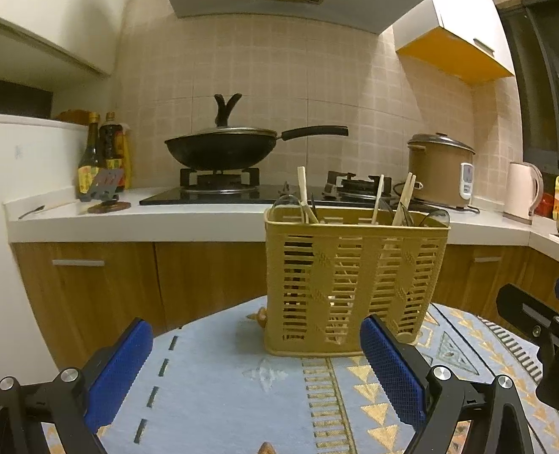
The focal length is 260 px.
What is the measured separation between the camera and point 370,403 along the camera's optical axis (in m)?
0.184

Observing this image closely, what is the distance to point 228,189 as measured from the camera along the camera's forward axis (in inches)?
25.27

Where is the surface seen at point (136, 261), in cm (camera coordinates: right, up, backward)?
(-25.9, -6.0, -41.8)

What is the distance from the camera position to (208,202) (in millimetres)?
496

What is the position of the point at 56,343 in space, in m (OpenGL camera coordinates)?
(-0.569, -0.289, -0.434)

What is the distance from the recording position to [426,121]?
1.024 m

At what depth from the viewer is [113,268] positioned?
41.3 cm

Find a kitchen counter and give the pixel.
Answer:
[172, 221]

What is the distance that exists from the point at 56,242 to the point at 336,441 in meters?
0.564

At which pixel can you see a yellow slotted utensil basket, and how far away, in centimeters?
(354, 280), 22.9 centimeters

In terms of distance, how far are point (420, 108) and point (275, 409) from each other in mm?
1285

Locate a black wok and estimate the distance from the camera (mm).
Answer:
(223, 149), 591 mm

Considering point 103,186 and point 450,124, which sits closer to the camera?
point 103,186

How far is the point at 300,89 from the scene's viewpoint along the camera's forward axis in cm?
93.2

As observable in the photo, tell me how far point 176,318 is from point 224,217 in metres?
0.233

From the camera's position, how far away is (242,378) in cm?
21.7

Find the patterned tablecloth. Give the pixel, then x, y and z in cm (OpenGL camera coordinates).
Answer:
(223, 424), at (-4.2, -15.9, -16.2)

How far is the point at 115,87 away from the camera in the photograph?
0.808 m

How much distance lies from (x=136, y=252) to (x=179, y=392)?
0.299m

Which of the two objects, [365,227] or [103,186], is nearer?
[365,227]

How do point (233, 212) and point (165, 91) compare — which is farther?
point (165, 91)
